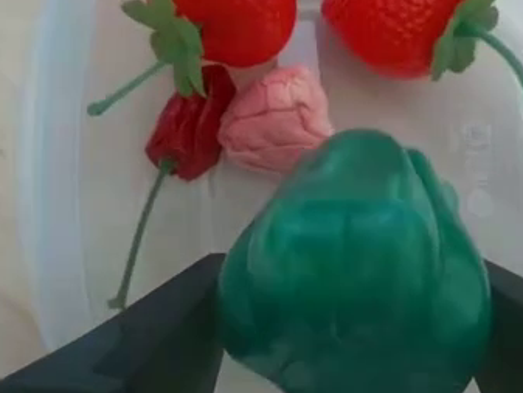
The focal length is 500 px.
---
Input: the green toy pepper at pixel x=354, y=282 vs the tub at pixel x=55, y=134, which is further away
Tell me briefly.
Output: The tub is further.
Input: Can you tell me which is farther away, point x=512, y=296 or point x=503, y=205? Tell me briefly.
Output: Point x=503, y=205.
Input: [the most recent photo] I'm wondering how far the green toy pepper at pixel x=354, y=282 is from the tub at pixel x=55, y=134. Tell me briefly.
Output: Best guess: 4.2 in.
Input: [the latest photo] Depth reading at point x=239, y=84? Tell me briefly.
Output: It's 5.5 in away.
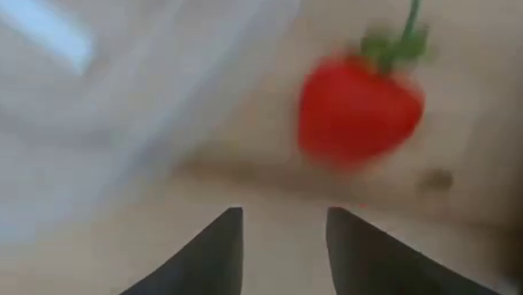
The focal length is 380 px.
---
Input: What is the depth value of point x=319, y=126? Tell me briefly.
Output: Depth: 5.2 in.
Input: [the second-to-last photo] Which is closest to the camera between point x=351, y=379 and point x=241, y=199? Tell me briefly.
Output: Should be point x=351, y=379.
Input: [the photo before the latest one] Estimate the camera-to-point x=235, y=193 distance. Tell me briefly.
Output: Its depth is about 5.8 in.
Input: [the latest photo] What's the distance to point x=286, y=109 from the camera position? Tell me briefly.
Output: 5.6 in.
